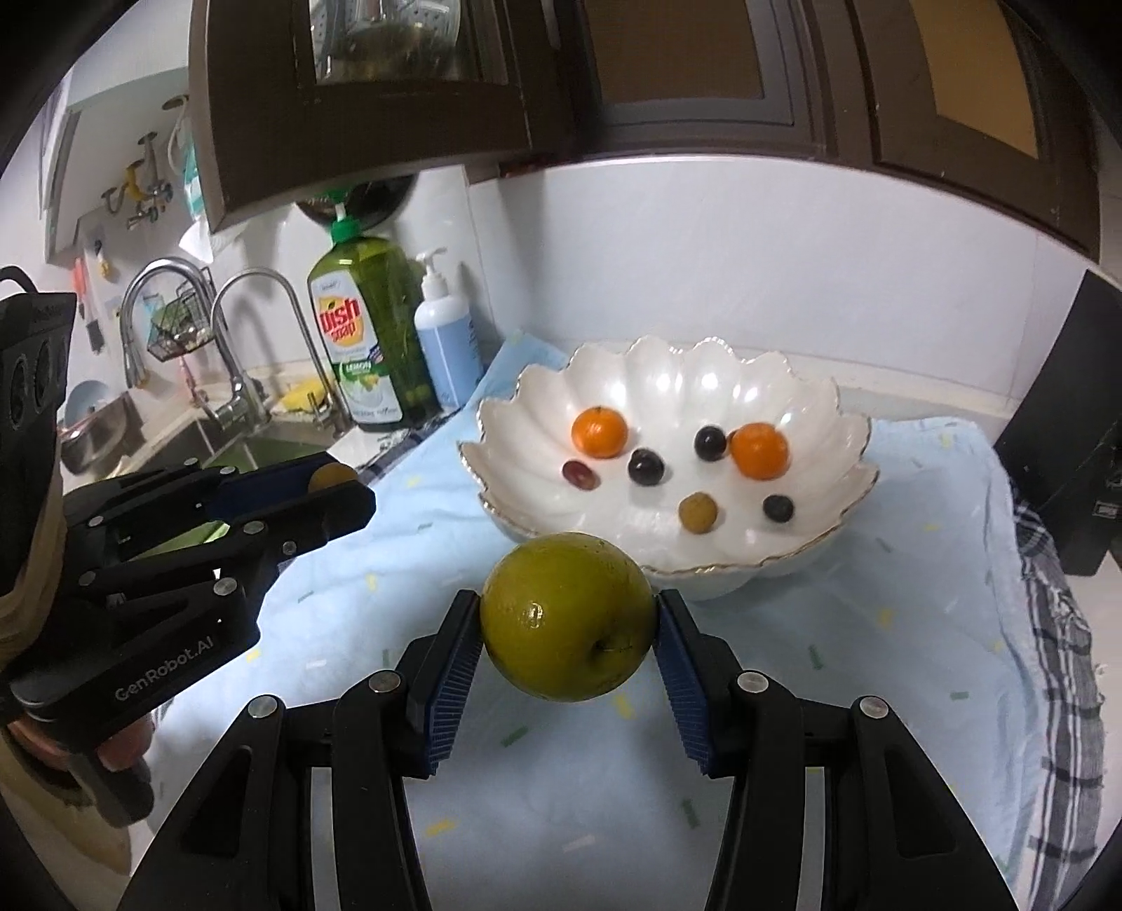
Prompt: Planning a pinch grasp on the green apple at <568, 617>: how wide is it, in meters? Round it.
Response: 0.05m

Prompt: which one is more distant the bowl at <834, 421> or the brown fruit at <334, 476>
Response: the bowl

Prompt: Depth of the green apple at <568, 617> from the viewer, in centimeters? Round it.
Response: 10cm

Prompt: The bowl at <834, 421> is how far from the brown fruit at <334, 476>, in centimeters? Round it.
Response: 32cm

